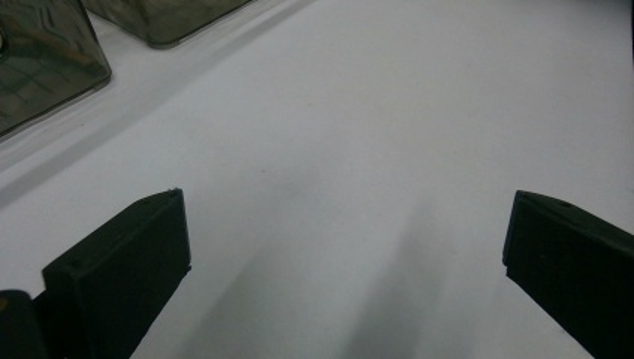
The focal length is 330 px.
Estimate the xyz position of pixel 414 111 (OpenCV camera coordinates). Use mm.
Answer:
(56, -39, 186)

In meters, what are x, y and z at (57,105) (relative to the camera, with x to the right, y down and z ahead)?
(-0.122, -0.035, 0.151)

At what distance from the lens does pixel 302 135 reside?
164mm

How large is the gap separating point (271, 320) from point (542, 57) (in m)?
0.265

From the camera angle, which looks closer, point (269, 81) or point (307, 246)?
point (307, 246)

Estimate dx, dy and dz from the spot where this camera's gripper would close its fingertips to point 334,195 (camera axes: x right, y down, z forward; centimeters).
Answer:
(-0.2, 0.0, 3.2)

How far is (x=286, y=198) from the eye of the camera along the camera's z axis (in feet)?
0.464

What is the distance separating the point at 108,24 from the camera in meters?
0.195

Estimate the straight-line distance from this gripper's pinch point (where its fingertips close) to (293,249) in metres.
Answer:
0.031

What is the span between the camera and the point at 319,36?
0.712 ft

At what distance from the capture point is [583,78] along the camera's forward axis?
231mm

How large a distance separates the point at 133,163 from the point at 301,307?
0.311ft

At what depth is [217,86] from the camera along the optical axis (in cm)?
17.7

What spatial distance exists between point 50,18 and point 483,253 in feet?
0.671

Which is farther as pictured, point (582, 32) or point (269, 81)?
point (582, 32)

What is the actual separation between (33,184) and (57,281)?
0.106 m

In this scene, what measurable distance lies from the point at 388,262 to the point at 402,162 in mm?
55

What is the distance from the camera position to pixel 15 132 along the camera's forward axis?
141mm

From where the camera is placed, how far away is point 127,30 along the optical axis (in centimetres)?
19.0

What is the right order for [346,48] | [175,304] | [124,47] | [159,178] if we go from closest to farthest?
[175,304] → [159,178] → [124,47] → [346,48]

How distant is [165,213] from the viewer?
0.076m

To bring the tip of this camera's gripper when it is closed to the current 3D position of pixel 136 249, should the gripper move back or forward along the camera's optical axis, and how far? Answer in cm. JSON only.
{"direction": "back", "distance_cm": 4.8}

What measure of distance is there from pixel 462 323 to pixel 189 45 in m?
0.201

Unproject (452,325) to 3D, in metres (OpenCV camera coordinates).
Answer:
(0.050, 0.054, 0.119)

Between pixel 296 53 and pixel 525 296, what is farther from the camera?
pixel 296 53

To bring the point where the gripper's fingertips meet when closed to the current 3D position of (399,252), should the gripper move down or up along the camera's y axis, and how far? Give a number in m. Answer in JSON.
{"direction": "down", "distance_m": 0.022}

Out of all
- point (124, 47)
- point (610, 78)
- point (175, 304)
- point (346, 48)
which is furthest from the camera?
point (610, 78)
